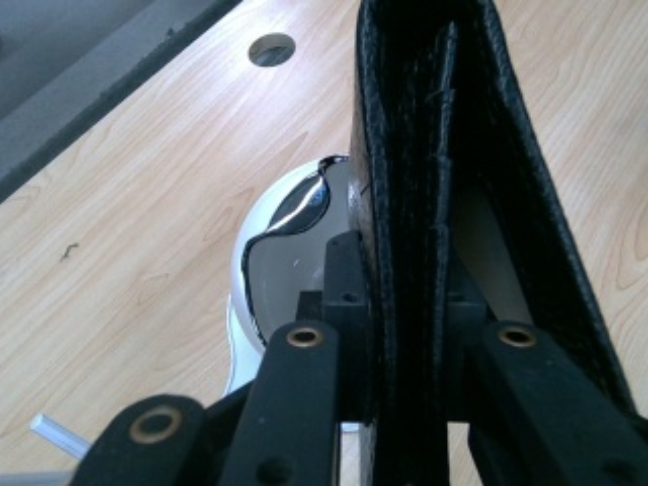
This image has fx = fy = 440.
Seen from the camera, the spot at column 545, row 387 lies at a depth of 6 cm.
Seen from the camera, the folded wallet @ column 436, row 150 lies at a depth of 8 cm.
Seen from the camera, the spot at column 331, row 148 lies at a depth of 38 cm.
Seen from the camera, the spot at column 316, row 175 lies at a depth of 23 cm.
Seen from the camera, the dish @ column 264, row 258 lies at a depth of 22 cm.
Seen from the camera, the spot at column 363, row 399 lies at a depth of 8 cm.
